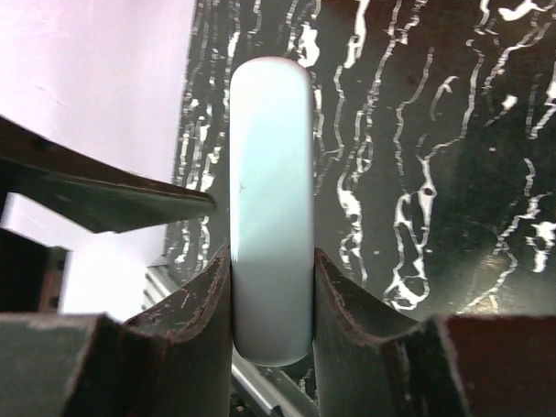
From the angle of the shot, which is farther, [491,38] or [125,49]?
[125,49]

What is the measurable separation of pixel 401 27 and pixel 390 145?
0.079 m

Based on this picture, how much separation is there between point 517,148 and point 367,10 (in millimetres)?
149

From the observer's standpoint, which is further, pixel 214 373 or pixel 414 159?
pixel 414 159

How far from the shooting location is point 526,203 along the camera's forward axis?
0.613ft

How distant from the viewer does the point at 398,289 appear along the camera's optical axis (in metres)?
0.244

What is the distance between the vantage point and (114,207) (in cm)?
17.5

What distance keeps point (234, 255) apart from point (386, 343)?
7.5 centimetres

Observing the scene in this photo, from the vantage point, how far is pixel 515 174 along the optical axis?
7.51 inches

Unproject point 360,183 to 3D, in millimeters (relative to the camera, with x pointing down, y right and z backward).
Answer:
(-18, 62, -269)

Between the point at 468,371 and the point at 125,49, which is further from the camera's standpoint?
the point at 125,49

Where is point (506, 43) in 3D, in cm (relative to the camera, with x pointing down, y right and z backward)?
(-9.0, 12.5, -19.4)

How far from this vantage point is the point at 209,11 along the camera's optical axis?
439 millimetres

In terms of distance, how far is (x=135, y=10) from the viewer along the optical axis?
46.3 cm

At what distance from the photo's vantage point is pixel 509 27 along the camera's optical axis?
0.633ft

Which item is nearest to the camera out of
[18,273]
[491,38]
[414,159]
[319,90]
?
[18,273]

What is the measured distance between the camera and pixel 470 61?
0.684ft

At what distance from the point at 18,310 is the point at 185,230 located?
0.318 metres

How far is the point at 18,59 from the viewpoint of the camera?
1.342 feet

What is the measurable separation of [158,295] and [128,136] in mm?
245

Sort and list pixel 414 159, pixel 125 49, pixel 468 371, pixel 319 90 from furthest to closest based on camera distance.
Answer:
pixel 125 49
pixel 319 90
pixel 414 159
pixel 468 371

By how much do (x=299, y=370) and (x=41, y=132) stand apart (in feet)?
1.353

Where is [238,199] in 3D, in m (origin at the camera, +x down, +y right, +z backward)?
(-0.003, -0.013, -0.116)
